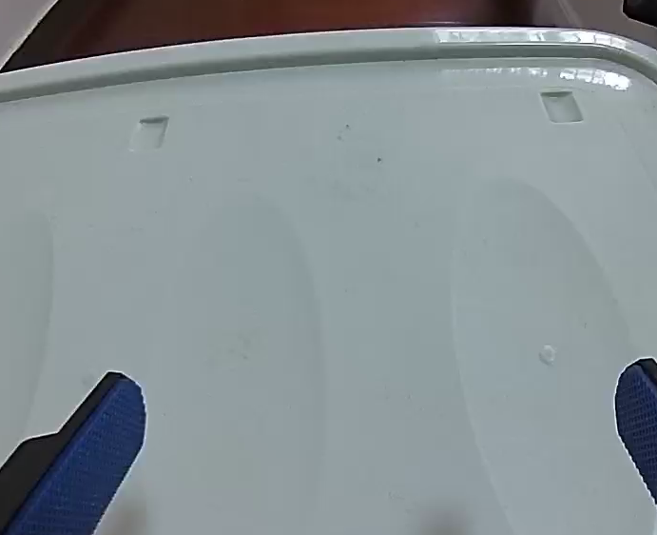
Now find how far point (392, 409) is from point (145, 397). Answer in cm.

9.0 cm

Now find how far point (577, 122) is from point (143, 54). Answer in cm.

26.3 cm

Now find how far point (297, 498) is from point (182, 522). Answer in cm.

4.0 cm

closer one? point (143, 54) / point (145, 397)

point (145, 397)

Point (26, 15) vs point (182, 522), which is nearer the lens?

point (182, 522)

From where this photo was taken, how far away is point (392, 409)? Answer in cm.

19.9 cm

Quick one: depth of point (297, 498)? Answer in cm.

18.1 cm

